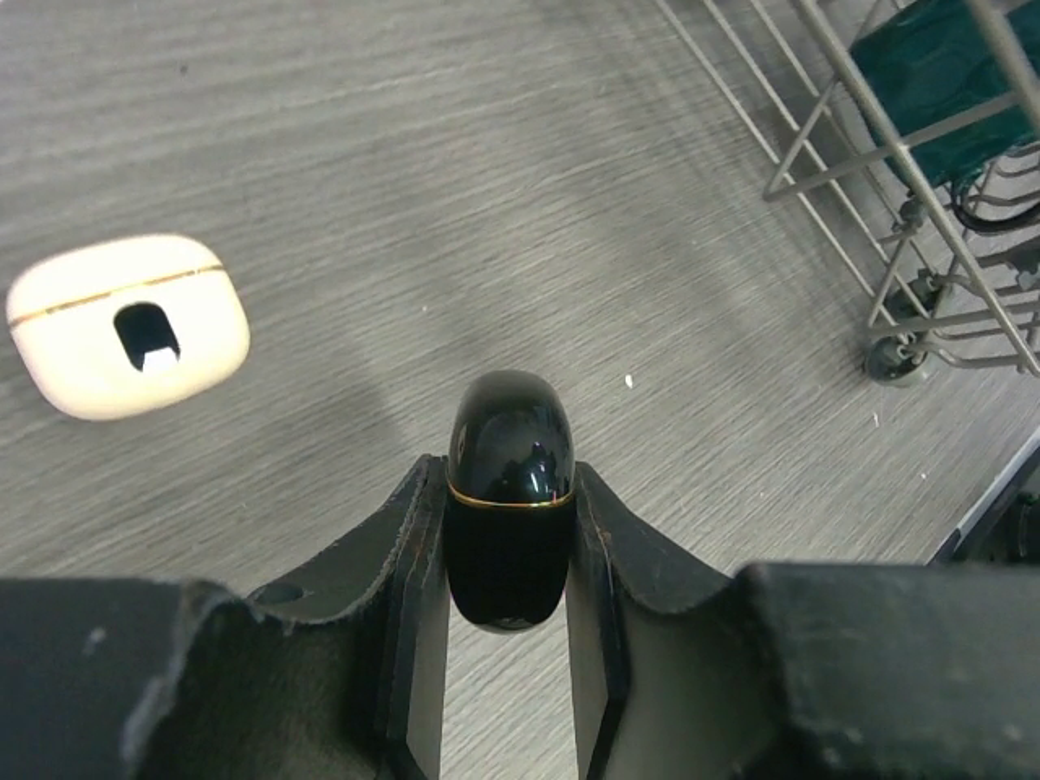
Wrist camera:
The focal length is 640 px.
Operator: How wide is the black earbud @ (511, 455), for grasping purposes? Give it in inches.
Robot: Best guess: 0.9 in.
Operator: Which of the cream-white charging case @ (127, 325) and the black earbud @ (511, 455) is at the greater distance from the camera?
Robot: Probably the cream-white charging case.
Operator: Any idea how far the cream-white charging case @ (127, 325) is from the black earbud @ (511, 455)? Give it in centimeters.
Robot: roughly 11.2 cm
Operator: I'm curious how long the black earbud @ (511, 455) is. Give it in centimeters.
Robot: Roughly 5.0 cm.
